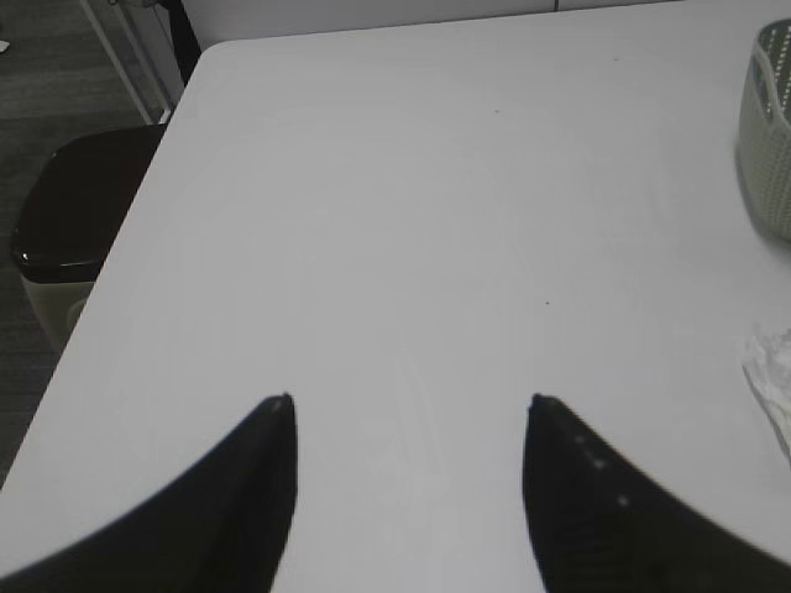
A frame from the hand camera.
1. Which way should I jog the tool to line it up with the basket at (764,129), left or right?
Right, that's it.
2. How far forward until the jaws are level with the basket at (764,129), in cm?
Still 31.4 centimetres.
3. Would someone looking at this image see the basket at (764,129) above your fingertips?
Yes.
